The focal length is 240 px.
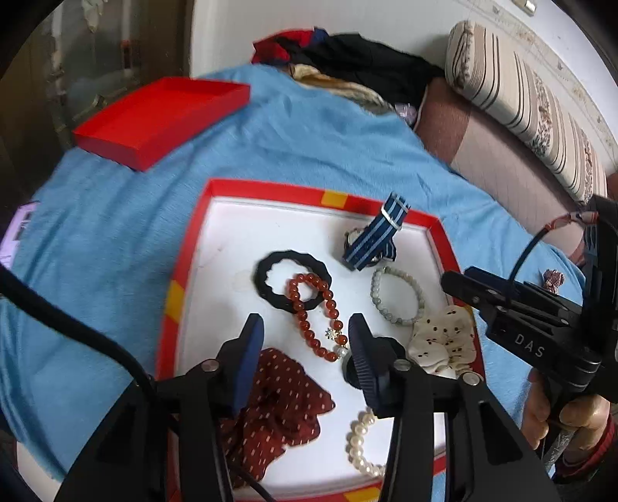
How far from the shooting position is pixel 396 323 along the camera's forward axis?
19.2 centimetres

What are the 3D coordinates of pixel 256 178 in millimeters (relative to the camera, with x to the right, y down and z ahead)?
(-58, -91, 254)

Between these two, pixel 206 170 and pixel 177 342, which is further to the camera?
pixel 206 170

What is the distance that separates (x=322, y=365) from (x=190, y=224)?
14.7 cm

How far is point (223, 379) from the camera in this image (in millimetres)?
72

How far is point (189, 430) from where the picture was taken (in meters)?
0.045

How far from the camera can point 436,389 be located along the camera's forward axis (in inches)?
2.36

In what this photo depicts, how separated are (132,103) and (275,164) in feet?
1.154

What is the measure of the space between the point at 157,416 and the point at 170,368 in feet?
0.266

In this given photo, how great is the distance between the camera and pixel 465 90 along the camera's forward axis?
33.1cm

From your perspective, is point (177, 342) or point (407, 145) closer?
point (177, 342)

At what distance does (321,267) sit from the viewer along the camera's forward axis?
0.197 metres

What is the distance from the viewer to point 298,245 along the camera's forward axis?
212mm

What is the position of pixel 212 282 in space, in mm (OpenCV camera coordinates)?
(-74, 18, 175)

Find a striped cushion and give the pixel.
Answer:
(522,100)

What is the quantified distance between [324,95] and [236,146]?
0.806 feet

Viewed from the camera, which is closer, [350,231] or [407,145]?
[350,231]

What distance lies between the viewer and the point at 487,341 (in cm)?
21.1
